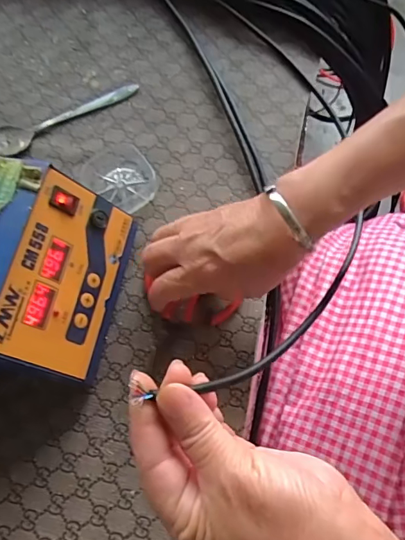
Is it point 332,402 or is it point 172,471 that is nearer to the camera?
point 172,471

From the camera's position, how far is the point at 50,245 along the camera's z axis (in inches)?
12.49

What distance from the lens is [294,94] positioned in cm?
42.3

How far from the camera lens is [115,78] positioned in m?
0.441

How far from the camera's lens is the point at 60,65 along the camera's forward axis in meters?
0.447

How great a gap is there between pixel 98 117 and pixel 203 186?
120 millimetres

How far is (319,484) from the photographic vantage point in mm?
196

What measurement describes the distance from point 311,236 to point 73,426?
0.708 feet

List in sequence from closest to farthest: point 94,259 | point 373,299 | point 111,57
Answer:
point 94,259
point 373,299
point 111,57

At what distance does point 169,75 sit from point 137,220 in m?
0.147

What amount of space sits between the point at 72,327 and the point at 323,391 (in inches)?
8.05

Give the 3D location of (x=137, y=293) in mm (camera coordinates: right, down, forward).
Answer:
(-53, 19, 372)

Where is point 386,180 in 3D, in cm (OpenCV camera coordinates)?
(11.2, -5.5, 28.7)

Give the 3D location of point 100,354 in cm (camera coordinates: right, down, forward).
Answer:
(-7.9, 6.5, 35.4)

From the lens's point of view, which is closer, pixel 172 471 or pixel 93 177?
pixel 172 471

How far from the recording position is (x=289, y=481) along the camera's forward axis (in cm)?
18.9

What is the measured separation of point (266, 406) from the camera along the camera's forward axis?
1.287 ft

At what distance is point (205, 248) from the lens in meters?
0.304

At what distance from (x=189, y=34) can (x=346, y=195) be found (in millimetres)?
255

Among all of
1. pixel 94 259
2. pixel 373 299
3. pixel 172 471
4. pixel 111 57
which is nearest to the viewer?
pixel 172 471

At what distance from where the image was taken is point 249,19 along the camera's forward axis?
17.17 inches

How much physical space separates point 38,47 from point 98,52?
0.195 feet

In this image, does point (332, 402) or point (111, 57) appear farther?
point (111, 57)
